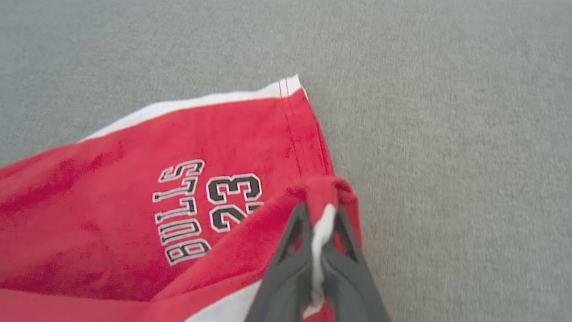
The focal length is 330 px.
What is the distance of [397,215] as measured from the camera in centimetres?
19.8

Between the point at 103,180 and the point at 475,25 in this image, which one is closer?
the point at 103,180

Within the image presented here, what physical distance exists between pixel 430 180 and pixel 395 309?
0.283 ft

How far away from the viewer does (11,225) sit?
0.714ft

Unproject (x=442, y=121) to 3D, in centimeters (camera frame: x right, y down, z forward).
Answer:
(11.1, -2.9, 22.7)

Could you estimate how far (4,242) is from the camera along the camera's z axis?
21.2 cm

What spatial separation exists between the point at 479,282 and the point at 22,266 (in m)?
0.269

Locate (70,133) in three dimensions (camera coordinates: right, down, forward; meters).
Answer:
(-0.160, -0.019, 0.267)

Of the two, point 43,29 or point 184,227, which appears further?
point 43,29

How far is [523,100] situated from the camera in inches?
9.02

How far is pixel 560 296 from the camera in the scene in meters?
0.162

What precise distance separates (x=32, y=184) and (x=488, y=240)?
0.290 m

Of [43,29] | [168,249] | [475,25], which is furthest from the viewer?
[43,29]

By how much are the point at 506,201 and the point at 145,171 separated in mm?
233

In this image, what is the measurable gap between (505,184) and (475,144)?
3.4cm

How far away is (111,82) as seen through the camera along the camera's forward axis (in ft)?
0.945

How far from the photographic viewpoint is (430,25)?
0.922 ft

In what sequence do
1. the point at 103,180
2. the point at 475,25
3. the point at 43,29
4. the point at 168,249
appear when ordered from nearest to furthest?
1. the point at 168,249
2. the point at 103,180
3. the point at 475,25
4. the point at 43,29

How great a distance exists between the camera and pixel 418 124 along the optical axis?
0.228 m

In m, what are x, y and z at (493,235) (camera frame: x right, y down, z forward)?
(0.127, 0.045, 0.183)

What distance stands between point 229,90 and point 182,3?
12.9 centimetres

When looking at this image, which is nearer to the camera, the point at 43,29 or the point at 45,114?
the point at 45,114

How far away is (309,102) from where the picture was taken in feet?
0.819
